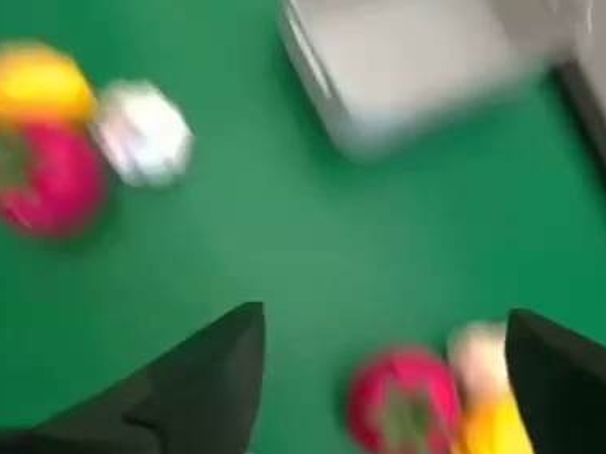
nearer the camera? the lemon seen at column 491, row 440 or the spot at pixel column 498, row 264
The lemon seen at column 491, row 440 is the nearer one.

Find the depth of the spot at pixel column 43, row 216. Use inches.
I'd say 12.4in.

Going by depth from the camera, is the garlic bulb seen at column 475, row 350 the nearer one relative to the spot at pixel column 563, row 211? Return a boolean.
true

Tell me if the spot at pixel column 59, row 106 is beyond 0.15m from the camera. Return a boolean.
true

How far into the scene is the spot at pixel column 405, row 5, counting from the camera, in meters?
The depth is 0.414m.

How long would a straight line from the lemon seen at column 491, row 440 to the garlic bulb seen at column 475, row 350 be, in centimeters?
Close to 5.5cm.

